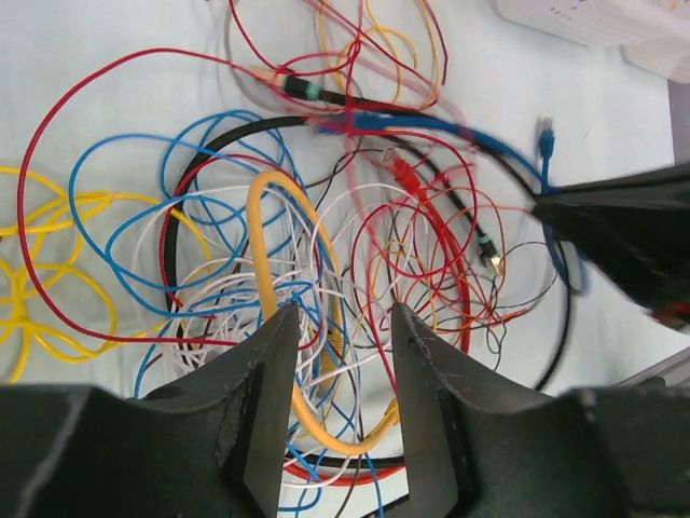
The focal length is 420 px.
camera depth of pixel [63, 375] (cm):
20.9
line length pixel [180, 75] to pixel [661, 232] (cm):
27.5
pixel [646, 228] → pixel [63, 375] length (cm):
30.4
